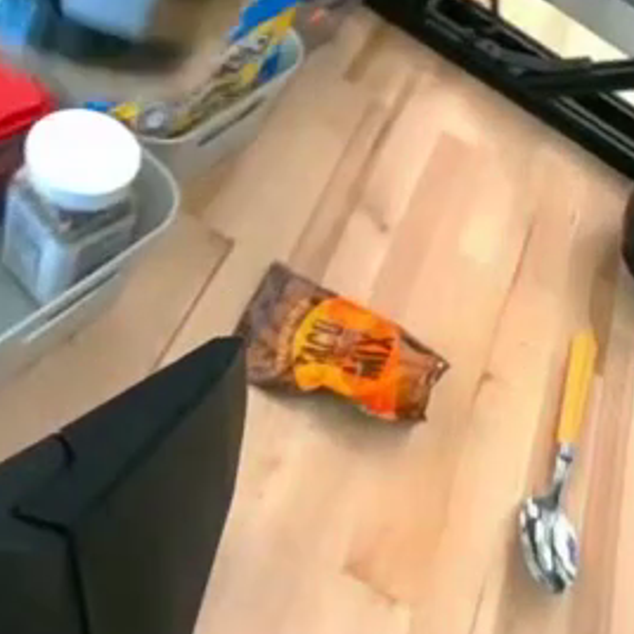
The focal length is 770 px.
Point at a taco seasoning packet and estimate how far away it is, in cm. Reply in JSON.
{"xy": [327, 344], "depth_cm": 43.8}
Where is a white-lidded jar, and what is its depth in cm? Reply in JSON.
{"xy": [69, 214], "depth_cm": 32.1}
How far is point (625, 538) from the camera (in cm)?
46.9
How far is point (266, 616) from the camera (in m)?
0.356
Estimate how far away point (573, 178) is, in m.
0.643
